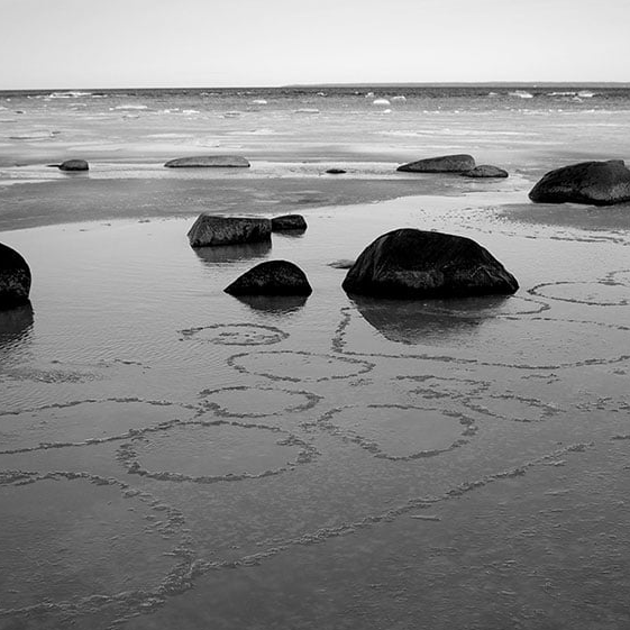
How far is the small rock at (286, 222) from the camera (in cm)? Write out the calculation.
Endpoints: (271, 224), (307, 223)
Actual size ≈ 33.5 cm
Apparent size = √((307 − 271)² + (224 − 223)²) = 36 px
Focal length ≈ 950 px
Depth = focal length × actual size ÷ apparent size = 950 × 33.5 ÷ 36 = 884.0 cm
